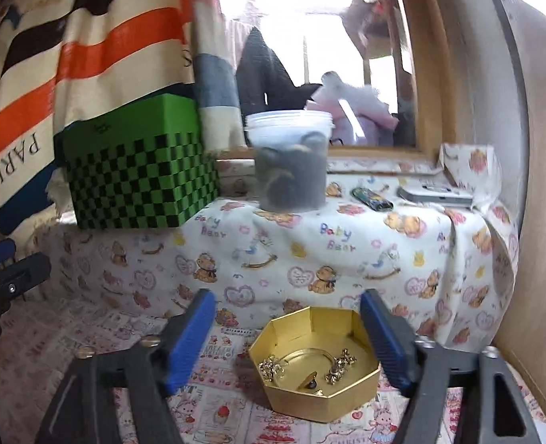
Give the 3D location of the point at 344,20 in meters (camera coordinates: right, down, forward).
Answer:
(0.391, -1.175, 1.020)

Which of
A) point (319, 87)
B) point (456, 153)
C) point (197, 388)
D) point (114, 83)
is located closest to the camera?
point (197, 388)

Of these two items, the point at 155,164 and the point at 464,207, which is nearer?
the point at 155,164

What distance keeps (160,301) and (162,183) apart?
170 mm

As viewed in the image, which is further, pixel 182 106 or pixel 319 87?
pixel 319 87

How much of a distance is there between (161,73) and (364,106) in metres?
0.335

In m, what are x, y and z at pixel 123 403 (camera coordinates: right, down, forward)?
(-0.153, 0.177, 0.158)

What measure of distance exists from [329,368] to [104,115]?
0.354 m

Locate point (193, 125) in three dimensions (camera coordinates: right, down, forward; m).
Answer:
(-0.091, -0.110, 0.253)

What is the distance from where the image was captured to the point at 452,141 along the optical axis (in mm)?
295

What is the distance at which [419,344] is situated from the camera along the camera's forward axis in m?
0.064

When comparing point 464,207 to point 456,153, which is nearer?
point 464,207

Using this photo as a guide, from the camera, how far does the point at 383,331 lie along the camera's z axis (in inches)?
2.98

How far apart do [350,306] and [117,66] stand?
0.486 metres

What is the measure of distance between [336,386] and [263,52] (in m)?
0.760

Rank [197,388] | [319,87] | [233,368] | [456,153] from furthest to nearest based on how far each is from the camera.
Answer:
[319,87]
[456,153]
[233,368]
[197,388]

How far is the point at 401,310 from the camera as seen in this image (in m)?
0.251

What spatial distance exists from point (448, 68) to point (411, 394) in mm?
439

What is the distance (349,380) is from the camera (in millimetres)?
187

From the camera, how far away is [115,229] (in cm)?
26.9

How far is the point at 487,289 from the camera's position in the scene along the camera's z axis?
0.228 metres

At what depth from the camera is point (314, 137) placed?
0.750 ft

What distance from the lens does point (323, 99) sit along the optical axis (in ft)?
1.284
